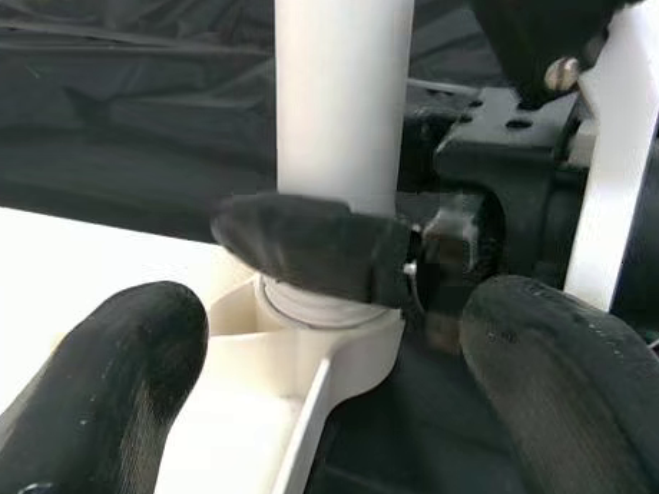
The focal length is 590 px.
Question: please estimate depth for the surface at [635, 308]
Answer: approximately 12.8 centimetres

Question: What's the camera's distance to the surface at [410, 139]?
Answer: approximately 15.0 centimetres

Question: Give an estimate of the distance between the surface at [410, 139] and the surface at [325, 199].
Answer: approximately 2.8 centimetres

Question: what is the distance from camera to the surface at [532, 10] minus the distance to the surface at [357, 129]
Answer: approximately -3.8 centimetres

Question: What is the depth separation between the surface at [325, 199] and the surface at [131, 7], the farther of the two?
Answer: approximately 46.8 centimetres

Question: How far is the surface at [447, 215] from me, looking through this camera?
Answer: approximately 12.3 centimetres

